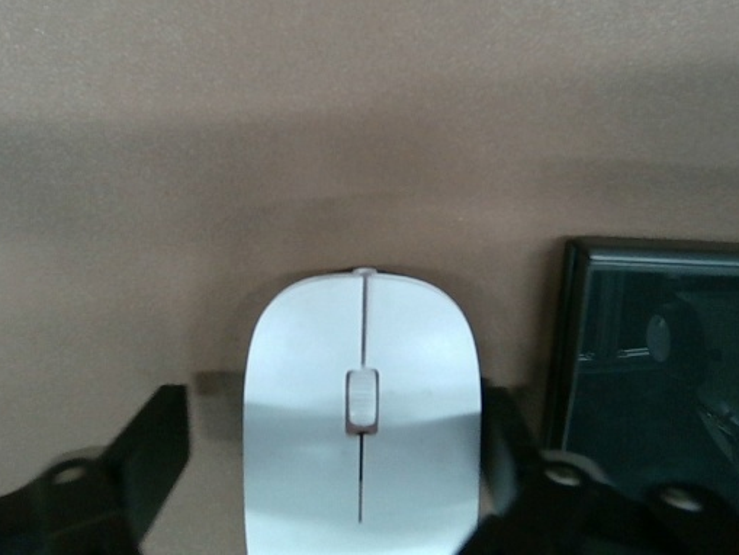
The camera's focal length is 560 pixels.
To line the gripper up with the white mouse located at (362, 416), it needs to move 0.009 meters right.
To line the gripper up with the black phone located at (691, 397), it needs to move 0.086 meters right.
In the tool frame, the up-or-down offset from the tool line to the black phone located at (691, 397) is 0.022 meters up.
